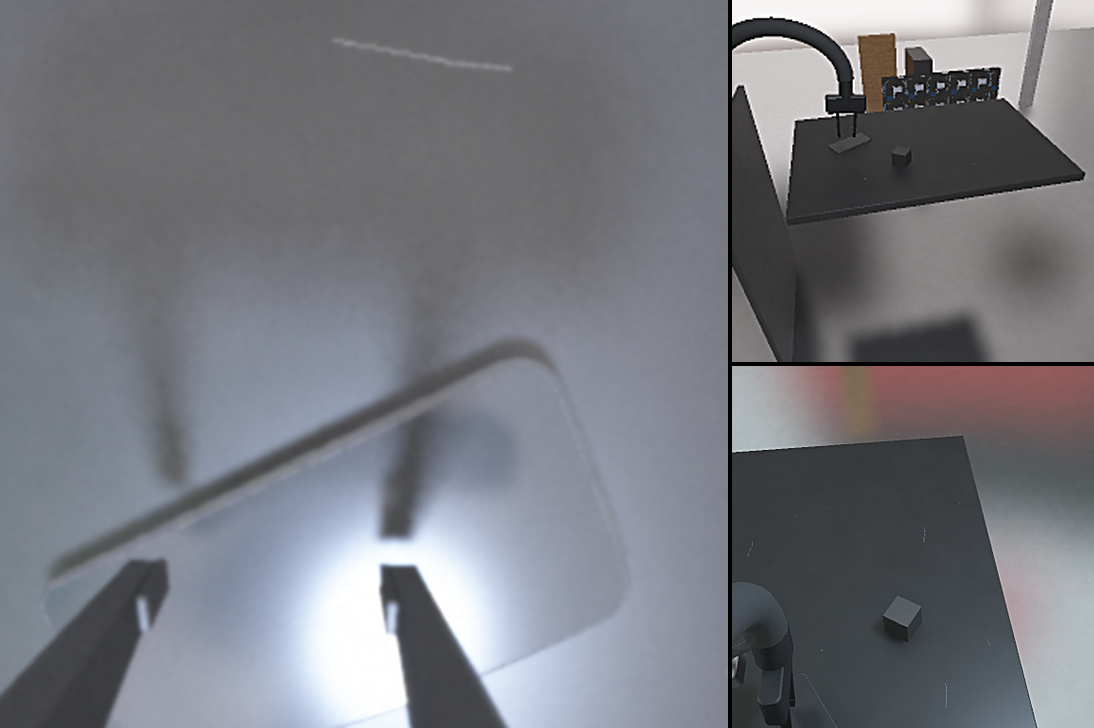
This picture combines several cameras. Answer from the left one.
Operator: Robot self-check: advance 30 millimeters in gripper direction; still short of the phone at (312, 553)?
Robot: no
